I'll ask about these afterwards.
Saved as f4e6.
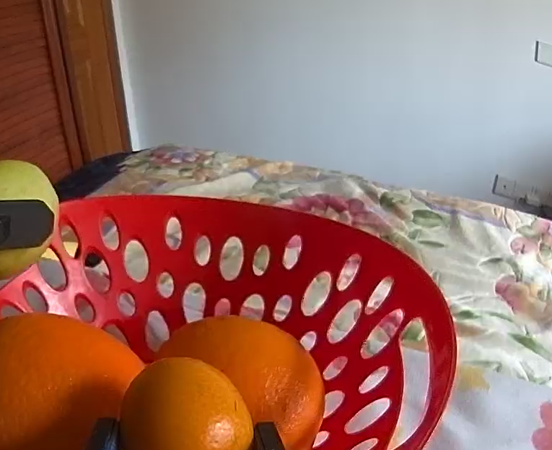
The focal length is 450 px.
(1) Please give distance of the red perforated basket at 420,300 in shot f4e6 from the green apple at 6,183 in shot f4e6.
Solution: Around 7.2 inches
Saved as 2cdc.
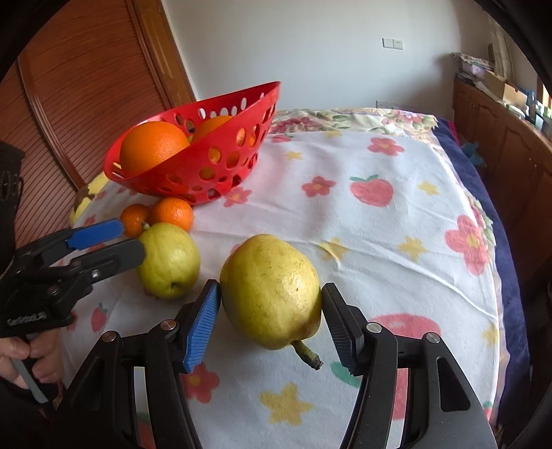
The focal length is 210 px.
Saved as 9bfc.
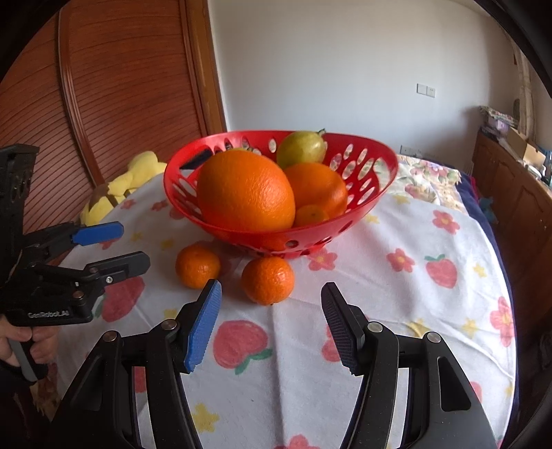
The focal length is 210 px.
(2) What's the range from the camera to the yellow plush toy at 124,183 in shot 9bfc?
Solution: Around 21.1 inches
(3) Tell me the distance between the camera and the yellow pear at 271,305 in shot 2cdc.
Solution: Around 3.7 inches
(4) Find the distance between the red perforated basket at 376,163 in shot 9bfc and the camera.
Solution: Around 8.8 inches
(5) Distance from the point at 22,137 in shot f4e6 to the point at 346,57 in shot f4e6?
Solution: Around 51.7 inches
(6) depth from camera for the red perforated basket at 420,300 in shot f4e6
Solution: Around 7.4 inches
